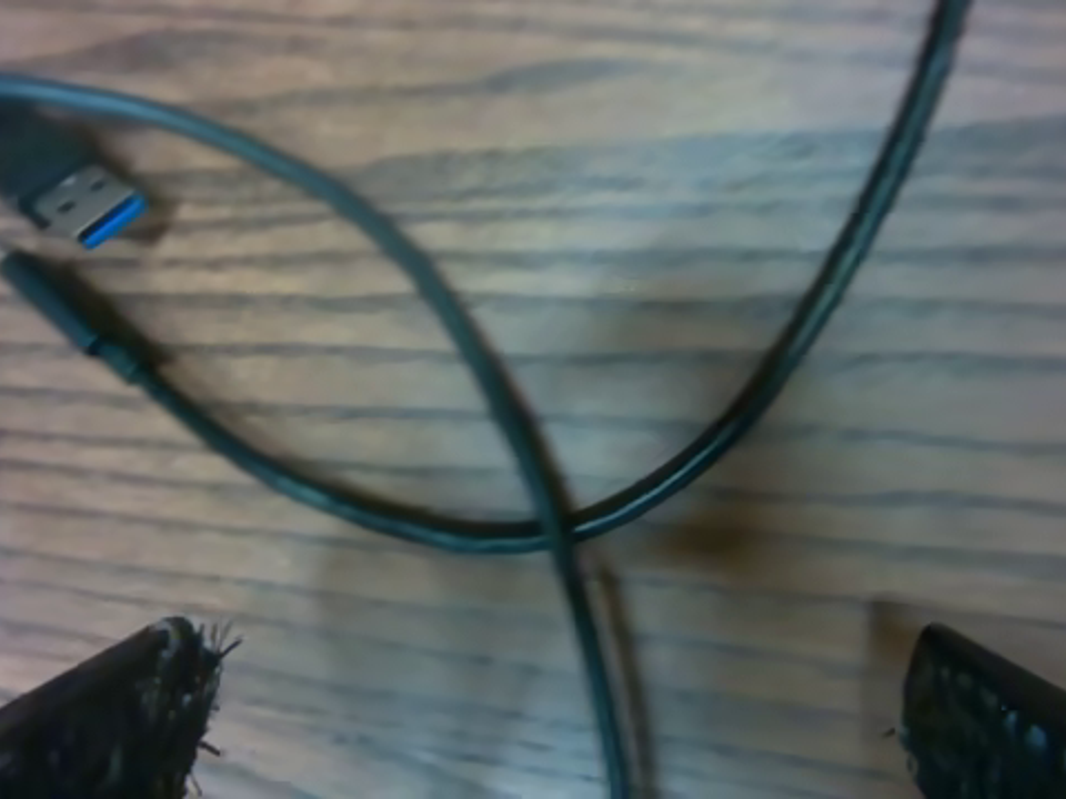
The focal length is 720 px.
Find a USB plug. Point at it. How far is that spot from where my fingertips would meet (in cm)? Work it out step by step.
Where the fingertips would meet: at (567, 660), depth ≈ 9.5 cm
USB plug: at (25, 156), depth ≈ 13.3 cm
Ahead = object depth − fingertip depth = 13.3 − 9.5 = 3.8 cm
Right of the fingertips ≈ -10.1 cm
Down from the fingertips ≈ -8.0 cm
Straight-line distance = √(ahead² + right² + down²) = √(3.8² + (-10.1)² + (-8.0)²) = 13.4 cm
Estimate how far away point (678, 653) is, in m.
0.12
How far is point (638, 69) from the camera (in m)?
0.12
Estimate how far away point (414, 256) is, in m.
0.12
